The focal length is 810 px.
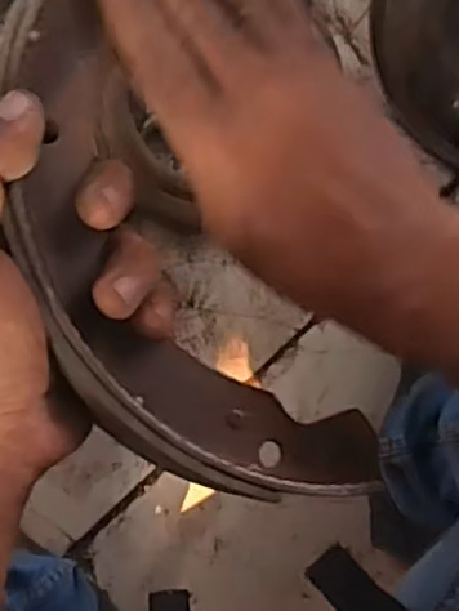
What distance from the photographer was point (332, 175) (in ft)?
0.88

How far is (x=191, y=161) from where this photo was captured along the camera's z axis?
0.896 ft

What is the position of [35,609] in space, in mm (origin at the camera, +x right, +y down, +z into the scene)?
(-136, 213, 564)

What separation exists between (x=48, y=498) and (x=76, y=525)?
34 mm

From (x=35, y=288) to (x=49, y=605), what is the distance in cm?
39.8

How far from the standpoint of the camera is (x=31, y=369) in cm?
24.5

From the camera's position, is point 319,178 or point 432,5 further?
point 432,5

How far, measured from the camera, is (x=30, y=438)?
25.6 cm

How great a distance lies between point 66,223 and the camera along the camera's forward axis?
0.894 feet

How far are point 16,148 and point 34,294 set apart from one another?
4.4 centimetres

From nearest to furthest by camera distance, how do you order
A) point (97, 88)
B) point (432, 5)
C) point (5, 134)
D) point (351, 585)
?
point (5, 134)
point (97, 88)
point (351, 585)
point (432, 5)

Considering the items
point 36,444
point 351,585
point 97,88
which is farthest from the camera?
point 351,585

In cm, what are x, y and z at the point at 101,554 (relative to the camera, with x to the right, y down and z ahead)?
(-11.1, 21.6, 69.9)

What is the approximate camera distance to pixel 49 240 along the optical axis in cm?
26.9

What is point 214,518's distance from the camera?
0.71m

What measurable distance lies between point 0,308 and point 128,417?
54mm

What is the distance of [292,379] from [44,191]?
478mm

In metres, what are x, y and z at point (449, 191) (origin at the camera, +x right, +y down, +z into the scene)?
(0.200, -0.104, 0.744)

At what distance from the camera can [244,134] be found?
266 mm

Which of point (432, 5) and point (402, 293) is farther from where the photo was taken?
point (432, 5)

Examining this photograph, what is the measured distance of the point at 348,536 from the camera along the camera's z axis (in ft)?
2.32

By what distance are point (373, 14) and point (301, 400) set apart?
1.145 feet

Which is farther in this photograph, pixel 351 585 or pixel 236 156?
pixel 351 585
